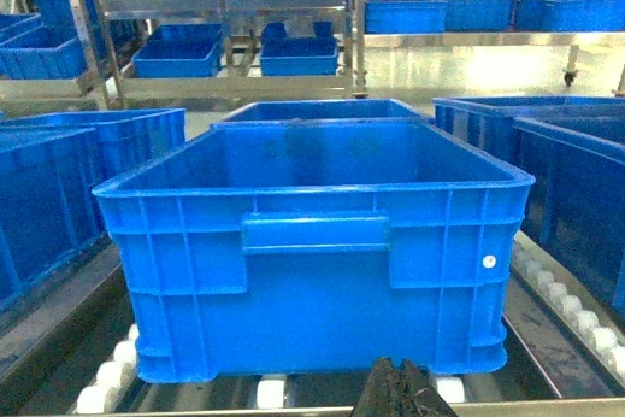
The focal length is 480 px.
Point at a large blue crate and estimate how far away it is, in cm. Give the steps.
Position in the image: (288, 247)
Edges: (121, 255), (511, 243)
Span in pixels = sqrt((511 - 121)^2 + (255 - 243)^2) = 390 px
Actual span: about 28.9 cm
Distance = focal length * actual span / span in pixels = 480 * 28.9 / 390 = 35.6 cm
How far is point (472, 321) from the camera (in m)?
0.374
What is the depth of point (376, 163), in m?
0.735
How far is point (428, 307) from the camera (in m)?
0.374
